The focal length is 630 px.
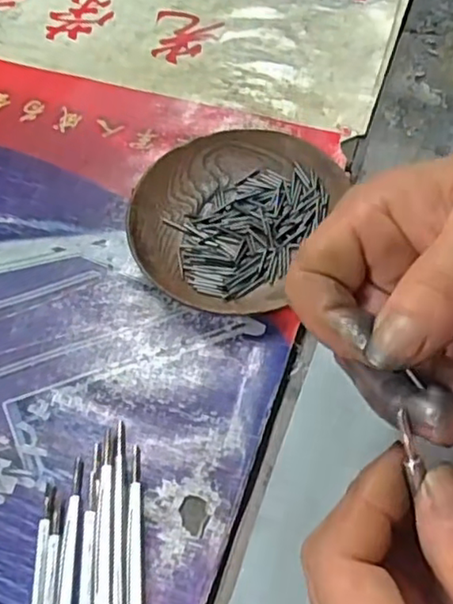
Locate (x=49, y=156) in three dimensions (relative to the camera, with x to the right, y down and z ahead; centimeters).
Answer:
(-10.9, -9.0, 38.1)

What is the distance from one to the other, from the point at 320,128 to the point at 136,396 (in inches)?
7.67

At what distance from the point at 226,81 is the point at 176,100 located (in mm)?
35

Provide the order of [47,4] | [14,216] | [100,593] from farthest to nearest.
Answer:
[47,4] > [14,216] > [100,593]

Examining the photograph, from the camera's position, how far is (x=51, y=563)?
0.886 ft

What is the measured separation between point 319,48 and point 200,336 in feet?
0.72

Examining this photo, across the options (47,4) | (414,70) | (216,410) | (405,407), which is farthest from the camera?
(47,4)

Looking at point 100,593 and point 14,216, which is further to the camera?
point 14,216

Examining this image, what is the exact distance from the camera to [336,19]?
423 mm

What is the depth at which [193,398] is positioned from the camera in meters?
0.30

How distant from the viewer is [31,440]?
30.0 cm

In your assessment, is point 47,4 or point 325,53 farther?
point 47,4

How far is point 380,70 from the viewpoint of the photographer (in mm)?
391

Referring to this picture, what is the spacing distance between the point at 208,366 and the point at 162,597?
0.327 feet

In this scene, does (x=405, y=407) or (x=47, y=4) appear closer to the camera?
(x=405, y=407)

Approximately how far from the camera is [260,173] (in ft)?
1.16

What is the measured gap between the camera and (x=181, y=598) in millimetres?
264

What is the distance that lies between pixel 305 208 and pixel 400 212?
0.13m

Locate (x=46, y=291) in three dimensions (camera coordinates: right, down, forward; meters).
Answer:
(-0.096, -0.006, 0.335)

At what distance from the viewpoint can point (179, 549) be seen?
274 mm

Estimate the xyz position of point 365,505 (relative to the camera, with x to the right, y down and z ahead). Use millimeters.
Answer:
(40, 58, 190)

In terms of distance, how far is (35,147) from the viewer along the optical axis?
38.4 centimetres

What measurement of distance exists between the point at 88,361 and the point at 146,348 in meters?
0.03
